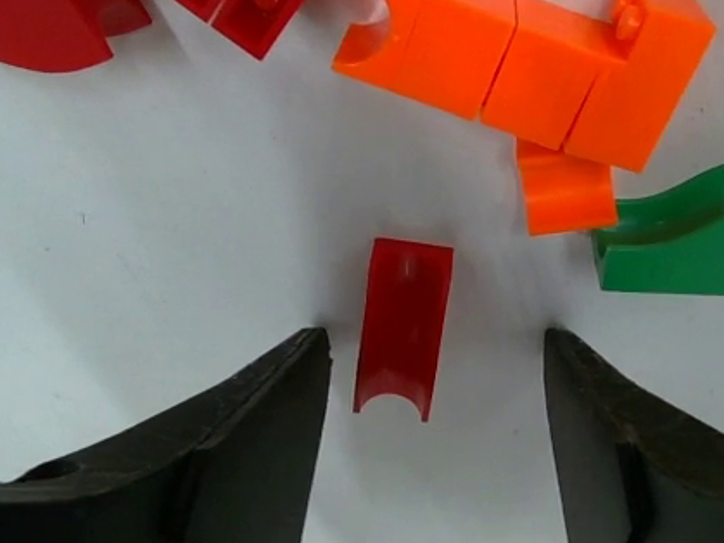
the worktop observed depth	5 inches
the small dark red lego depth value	6 inches
